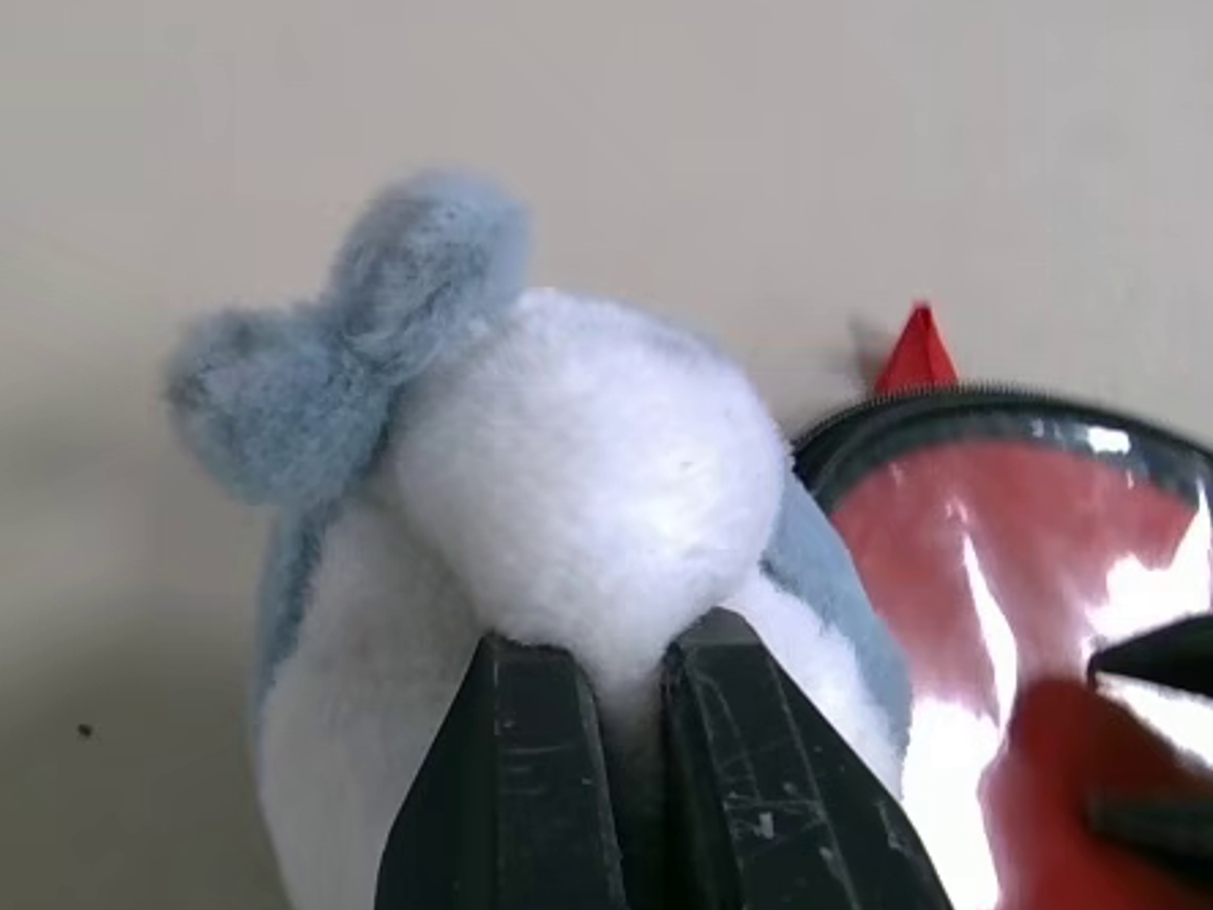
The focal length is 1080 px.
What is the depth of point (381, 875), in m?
0.066
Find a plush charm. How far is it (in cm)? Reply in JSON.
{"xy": [479, 452], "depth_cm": 8.9}
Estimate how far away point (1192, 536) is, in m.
0.222
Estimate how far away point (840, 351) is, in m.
0.235
